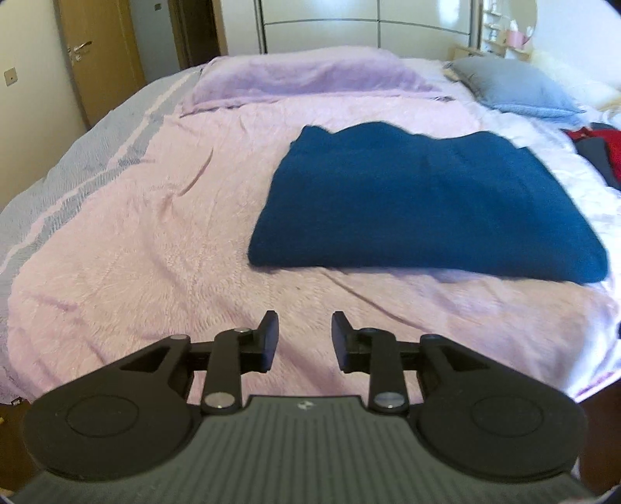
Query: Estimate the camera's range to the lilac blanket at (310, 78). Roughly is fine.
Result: I'd estimate 0.67 m.
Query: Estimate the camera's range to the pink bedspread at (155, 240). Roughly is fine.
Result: I'd estimate 0.31 m.
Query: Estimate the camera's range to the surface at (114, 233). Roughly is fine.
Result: I'd estimate 0.33 m.
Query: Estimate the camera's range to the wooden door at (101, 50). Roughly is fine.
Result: I'd estimate 1.26 m.
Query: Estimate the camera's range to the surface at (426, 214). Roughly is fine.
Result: I'd estimate 0.27 m.
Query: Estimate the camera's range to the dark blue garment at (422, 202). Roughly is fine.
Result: I'd estimate 0.28 m.
